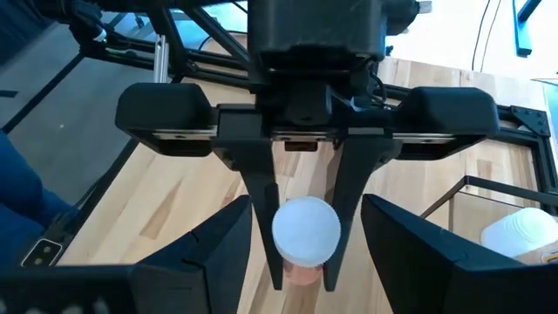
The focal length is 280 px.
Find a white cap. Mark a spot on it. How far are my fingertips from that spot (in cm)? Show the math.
Where the fingertips would meet: pixel (311, 205), depth ≈ 10.9 cm
White cap: pixel (307, 225), depth ≈ 10.7 cm
Forward = object depth - fingertip depth = 10.7 - 10.9 = -0.2 cm
Right of the fingertips ≈ -0.2 cm
Down from the fingertips ≈ 0.7 cm
Total distance = √(forward² + right² + down²) = √((-0.2)² + (-0.2)² + 0.7²) = 0.8 cm
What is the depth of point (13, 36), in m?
1.919
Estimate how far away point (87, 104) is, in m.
1.692
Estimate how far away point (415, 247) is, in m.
0.071
